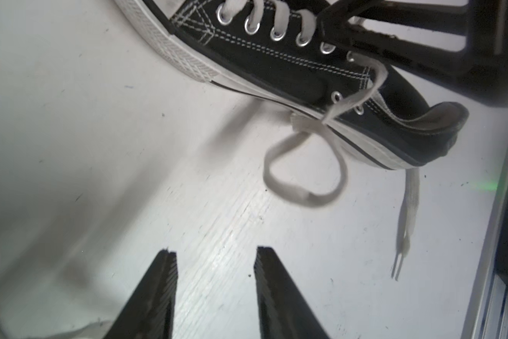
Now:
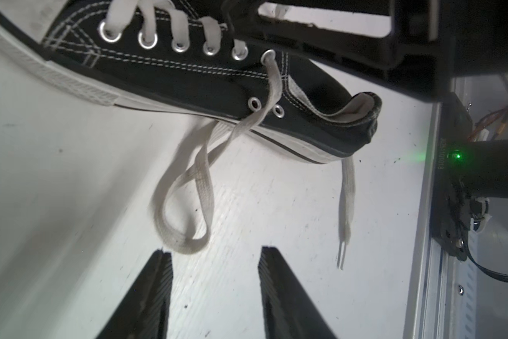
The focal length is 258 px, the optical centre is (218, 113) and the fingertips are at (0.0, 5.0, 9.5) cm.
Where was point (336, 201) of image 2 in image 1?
[397, 211]
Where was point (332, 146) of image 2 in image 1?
[406, 152]
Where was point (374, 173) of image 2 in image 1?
[438, 191]
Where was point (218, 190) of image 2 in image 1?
[287, 177]
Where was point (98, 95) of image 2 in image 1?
[201, 70]
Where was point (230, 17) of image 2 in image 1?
[323, 23]
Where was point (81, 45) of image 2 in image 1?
[201, 24]
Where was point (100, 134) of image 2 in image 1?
[193, 107]
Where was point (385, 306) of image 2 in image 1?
[436, 331]
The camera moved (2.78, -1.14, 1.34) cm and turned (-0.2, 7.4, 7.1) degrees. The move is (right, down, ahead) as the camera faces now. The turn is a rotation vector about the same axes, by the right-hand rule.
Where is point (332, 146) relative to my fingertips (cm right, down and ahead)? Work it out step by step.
Same point in image 1: (406, 152)
Lens distortion: small
Corrected for the turn = (406, 152) rotated by (0.2, -7.4, -7.1) degrees = (362, 128)
Disparity in x = 362 - 332 = 30 px
Pixels from centre = 362 - 218 = 144 px
Depth = (focal length × move right - pixels from centre × move ahead) / disparity = (258 × 2.78 - 144 × 1.34) / 30 = (717.24 - 192.96) / 30 = 524.28 / 30 = 17.5 cm
Right of the camera ≈ 7.8 cm
Down from the camera ≈ 2.1 cm
From the fingertips = (right, down, depth) - fingertips = (7.8, 2.1, 17.5) - (0.0, 5.0, 9.5) = (7.8, -2.9, 8.0) cm
Would the fingertips close on that exact spot? no
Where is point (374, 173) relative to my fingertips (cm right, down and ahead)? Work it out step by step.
Same point in image 1: (438, 191)
Lens distortion: small
Corrected for the turn = (438, 191) rotated by (0.2, -7.4, -7.1) degrees = (393, 160)
Disparity in x = 393 - 374 = 19 px
Pixels from centre = 393 - 218 = 175 px
Depth = (focal length × move right - pixels from centre × move ahead) / disparity = (258 × 2.78 - 175 × 1.34) / 19 = (717.24 - 234.5) / 19 = 482.74 / 19 = 25.4 cm
Right of the camera ≈ 15.4 cm
Down from the camera ≈ 5.5 cm
From the fingertips = (right, down, depth) - fingertips = (15.4, 5.5, 25.4) - (0.0, 5.0, 9.5) = (15.4, 0.5, 15.9) cm
Would the fingertips close on that exact spot? no
